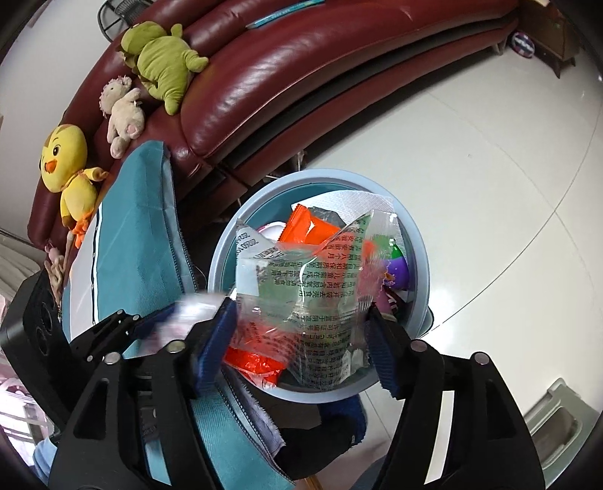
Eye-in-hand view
**please estimate depth for the spot at (208,146)
Report lengths in centimetres. Just the number.**
50.8

**How much distance separates the camera from the spot at (454,276) in centimetres? Just the number.**
49.5

**From this vantage point, how far off is the spot at (481,254) in centimetres? Just the number.**
47.1

**Could you work out the distance between the spot at (208,146) and the spot at (325,351) in centimetres? Just the number.**
54.7

**Which is more close to camera, the spot at (317,282) or the spot at (104,255)?**
spot at (317,282)

**Camera distance of the spot at (325,351) in centimetres? Just the number.**
11.2

